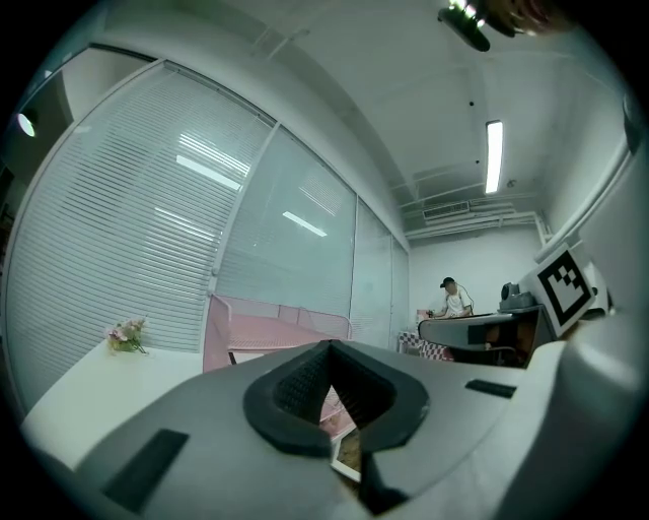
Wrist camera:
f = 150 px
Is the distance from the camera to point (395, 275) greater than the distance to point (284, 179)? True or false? true
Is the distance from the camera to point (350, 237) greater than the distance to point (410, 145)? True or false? false
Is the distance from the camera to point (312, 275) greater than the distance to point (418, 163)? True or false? false
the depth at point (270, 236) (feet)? approx. 2.8 feet
